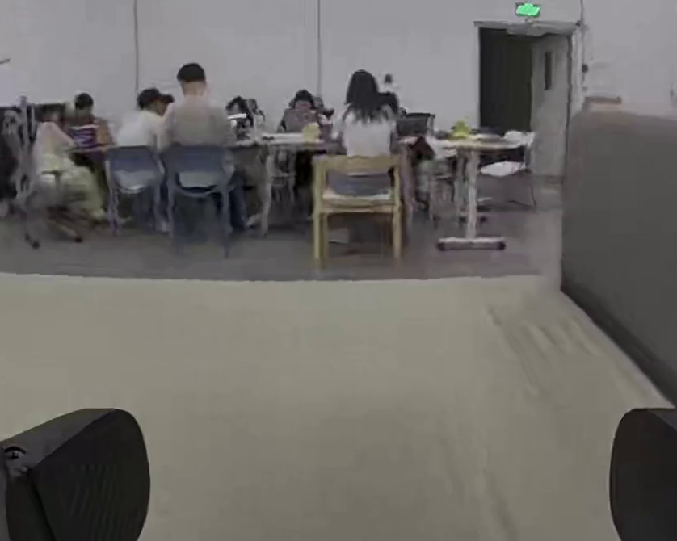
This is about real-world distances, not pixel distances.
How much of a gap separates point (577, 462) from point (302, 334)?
0.67 meters

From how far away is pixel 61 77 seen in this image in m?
5.61

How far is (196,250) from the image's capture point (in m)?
3.35

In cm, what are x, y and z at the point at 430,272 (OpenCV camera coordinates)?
(57.0, 1.8, 283.8)

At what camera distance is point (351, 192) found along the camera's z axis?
290.0 centimetres

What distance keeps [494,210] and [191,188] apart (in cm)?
290.1

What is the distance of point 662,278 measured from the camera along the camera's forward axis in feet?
2.46

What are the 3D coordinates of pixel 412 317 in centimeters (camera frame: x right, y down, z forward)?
(18.3, 12.0, 114.3)

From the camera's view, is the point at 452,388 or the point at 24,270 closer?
the point at 452,388

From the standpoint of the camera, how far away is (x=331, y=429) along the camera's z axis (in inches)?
29.83

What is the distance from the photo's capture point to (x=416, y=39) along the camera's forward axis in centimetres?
532.5

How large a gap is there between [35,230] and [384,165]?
11.708 ft

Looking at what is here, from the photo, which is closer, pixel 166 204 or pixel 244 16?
pixel 166 204

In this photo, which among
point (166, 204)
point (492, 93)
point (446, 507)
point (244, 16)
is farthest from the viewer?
point (492, 93)

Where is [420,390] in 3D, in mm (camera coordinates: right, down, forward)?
(152, 230, 851)

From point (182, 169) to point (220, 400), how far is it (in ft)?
8.45

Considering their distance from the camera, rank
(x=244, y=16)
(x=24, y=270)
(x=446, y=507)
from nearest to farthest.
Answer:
(x=446, y=507)
(x=24, y=270)
(x=244, y=16)

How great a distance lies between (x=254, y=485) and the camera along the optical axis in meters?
0.64

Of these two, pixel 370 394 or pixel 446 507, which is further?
pixel 370 394

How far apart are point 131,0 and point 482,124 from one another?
5.36 metres

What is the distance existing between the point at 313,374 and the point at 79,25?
6829 mm

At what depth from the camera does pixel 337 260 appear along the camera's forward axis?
3.10 metres

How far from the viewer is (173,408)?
80.7 centimetres
